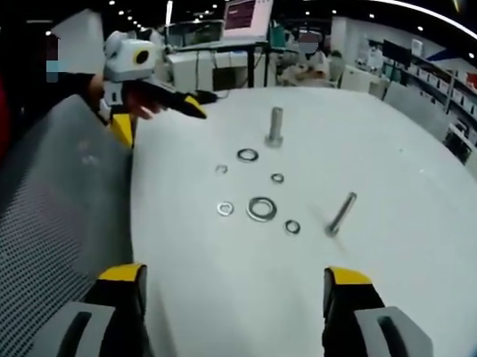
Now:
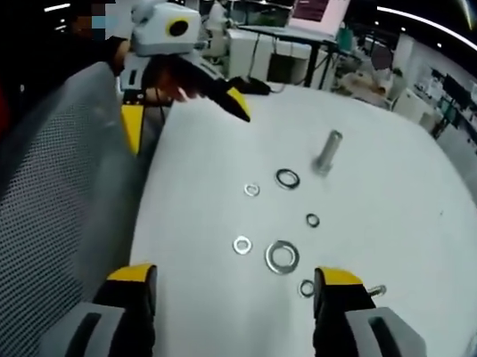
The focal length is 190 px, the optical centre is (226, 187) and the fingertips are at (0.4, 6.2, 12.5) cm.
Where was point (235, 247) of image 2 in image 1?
[219, 210]
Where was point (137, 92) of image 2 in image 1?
[120, 107]
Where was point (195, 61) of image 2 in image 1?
[155, 82]
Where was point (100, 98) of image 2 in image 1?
[82, 123]
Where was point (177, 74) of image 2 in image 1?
[141, 95]
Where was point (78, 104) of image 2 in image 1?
[66, 127]
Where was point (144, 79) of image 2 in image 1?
[122, 98]
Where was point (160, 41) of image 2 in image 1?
[129, 69]
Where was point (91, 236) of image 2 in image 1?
[91, 235]
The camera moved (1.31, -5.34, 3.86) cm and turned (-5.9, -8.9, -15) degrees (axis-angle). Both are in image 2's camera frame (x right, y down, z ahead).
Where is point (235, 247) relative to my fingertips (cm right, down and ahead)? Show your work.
Same point in image 1: (219, 210)
Lens distortion: small
Corrected for the turn = (219, 210) rotated by (5.9, 8.9, 15) degrees = (245, 192)
Parallax in y = 192 − 247 = -55 px
Pixels from centre = 192 − 187 = 5 px
Depth = (focal length × move down − pixels from centre × move ahead) / parallax = (190 × (-5.34) − 5 × 3.86) / (-55) = (-1014.6 − 19.3) / (-55) = -1033.9 / (-55) = 18.8 cm
Right of the camera ≈ 0.8 cm
Down from the camera ≈ 6.1 cm
From the fingertips = (right, down, depth) − fingertips = (0.8, 6.1, 18.8) − (0.4, 6.2, 12.5) = (0.4, -0.1, 6.3) cm
If I closed now, would that point be between the fingertips? no
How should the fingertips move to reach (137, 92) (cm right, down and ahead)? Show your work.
Same point in image 1: (120, 107)
Lens distortion: too large to triangulate
Depth ≈ 15.7 cm
Right of the camera ≈ -8.9 cm
Down from the camera ≈ -9.6 cm
From the fingertips = (right, down, depth) − fingertips = (-8.9, -9.6, 15.7) − (0.4, 6.2, 12.5) = (-9.3, -15.8, 3.2) cm
If I closed now, would that point be between the fingertips? no
